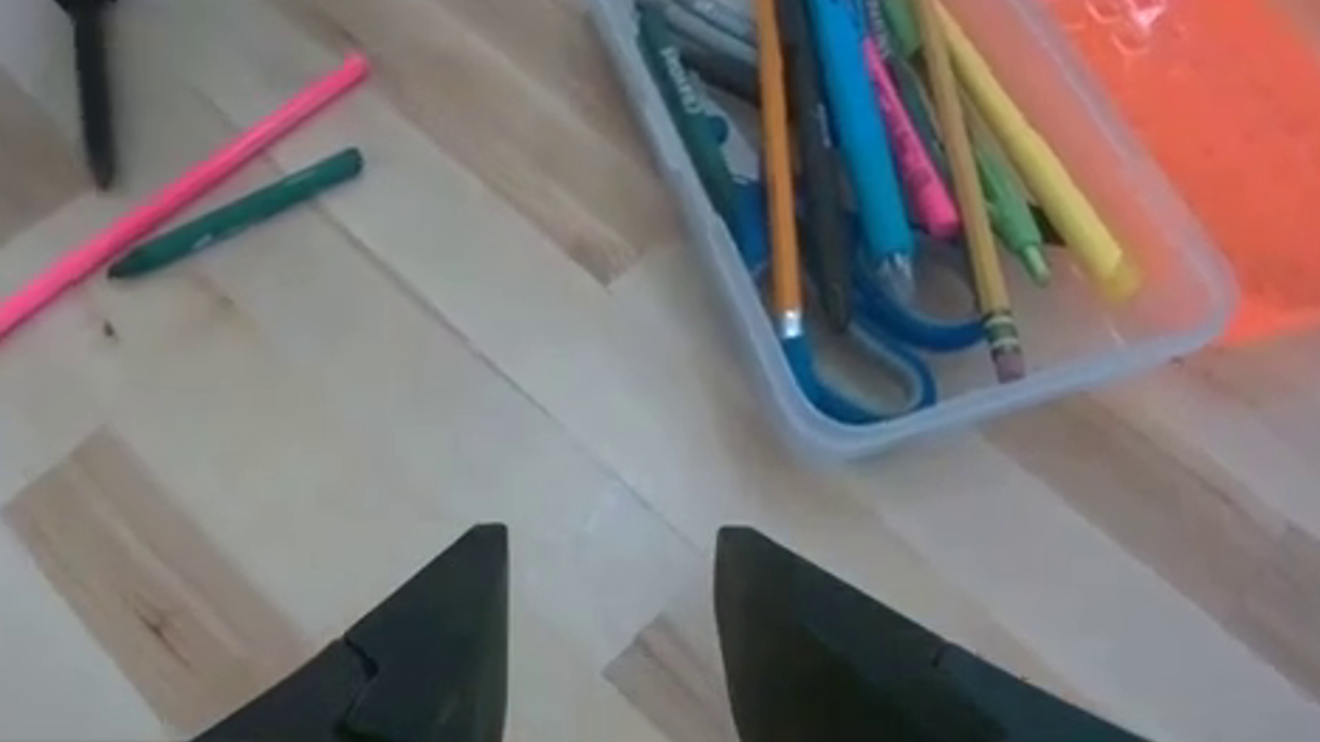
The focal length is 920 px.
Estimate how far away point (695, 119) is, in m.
0.30
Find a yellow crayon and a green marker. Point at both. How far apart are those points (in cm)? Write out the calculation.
Yellow crayon: pixel (1019, 128), depth: about 29.2 cm
Green marker: pixel (238, 215), depth: about 29.6 cm
Difference in the image plane: about 25.3 cm
Depth difference = 29.6 - 29.2 = 0.4 cm
Straight-line distance = sqrt(difference in the image plane^2 + depth difference^2) = sqrt(25.3^2 + 0.4^2) = 25.3 cm
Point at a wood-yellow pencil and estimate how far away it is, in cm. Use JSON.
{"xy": [777, 117], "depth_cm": 29.7}
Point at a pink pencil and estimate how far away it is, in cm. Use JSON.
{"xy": [162, 204], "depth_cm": 29.8}
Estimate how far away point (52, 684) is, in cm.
23.9
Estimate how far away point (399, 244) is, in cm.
29.6
